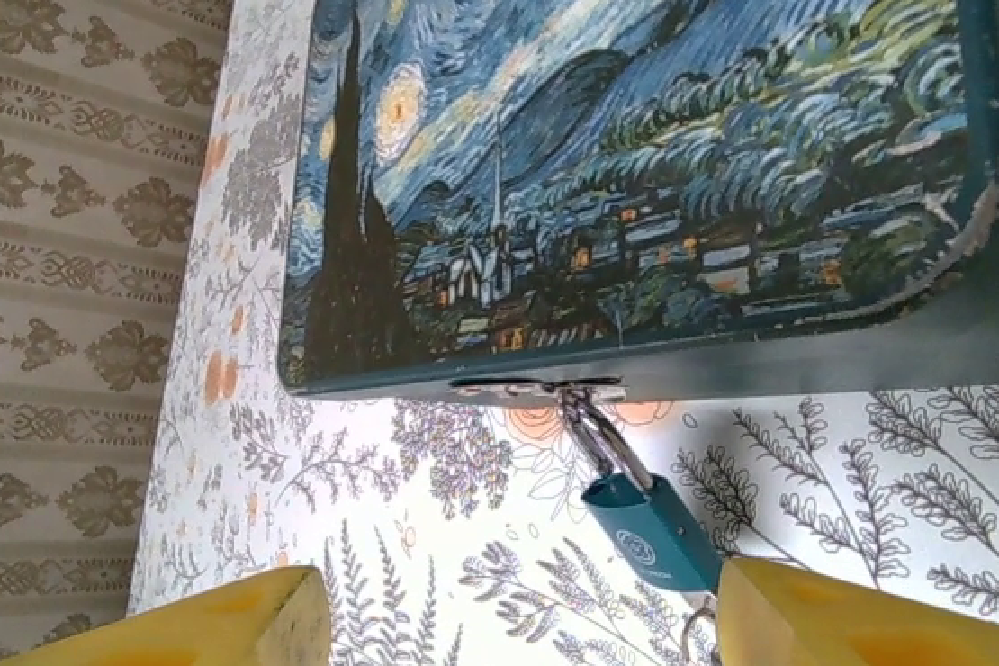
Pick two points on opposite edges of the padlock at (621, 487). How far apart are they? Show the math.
Physical size ≈ 4.8 cm
Edges: (560, 409), (701, 591)
Size in pixels = √((701 − 560)² + (591 − 409)²) = 230 px
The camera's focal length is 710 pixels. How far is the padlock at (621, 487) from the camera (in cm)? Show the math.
Depth = focal length × physical size ÷ size in pixels = 710 × 4.8 ÷ 230 = 14.8 cm
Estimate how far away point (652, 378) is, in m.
0.123
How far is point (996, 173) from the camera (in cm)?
6.1
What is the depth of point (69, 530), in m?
0.652
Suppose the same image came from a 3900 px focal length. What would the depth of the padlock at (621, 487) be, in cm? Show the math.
Depth = focal length × physical size ÷ size in pixels = 3900 × 4.8 ÷ 230 = 81.4 cm
